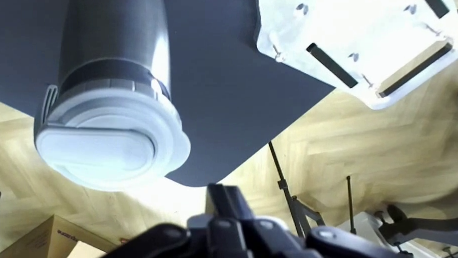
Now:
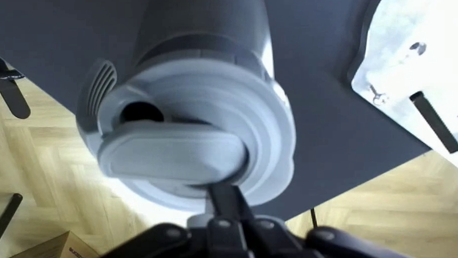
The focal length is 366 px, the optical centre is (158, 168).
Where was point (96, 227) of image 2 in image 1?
[78, 206]
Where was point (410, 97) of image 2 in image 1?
[307, 49]
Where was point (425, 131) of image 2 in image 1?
[326, 74]
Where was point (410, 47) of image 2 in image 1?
[297, 8]
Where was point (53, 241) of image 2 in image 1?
[41, 227]
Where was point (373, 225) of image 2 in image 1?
[331, 151]
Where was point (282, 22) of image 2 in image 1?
[189, 5]
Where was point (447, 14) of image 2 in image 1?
out of view
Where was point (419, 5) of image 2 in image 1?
out of view
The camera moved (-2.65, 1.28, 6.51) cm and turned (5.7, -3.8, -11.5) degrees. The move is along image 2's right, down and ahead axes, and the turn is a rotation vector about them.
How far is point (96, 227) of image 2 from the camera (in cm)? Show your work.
In image 1: (78, 206)
Lens distortion: small
Corrected for the turn = (78, 206) rotated by (-5.7, 3.8, 11.5) degrees = (93, 228)
Parallax in x = 93 - 96 = -3 px, too small to triangulate
Depth: about 176.6 cm
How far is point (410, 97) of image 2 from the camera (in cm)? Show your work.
In image 1: (307, 49)
Lens distortion: small
Corrected for the turn = (307, 49) rotated by (-5.7, 3.8, 11.5) degrees = (350, 119)
Parallax in x = 350 - 410 = -60 px
Pixels from centre = 350 - 158 = 192 px
Depth = (focal length * move right - pixels from centre * move ahead) / parallax = (366 * (-2.65) - 192 * 6.51) / (-60) = (-969.9 - 1249.92) / (-60) = -2219.82 / (-60) = 37.0 cm
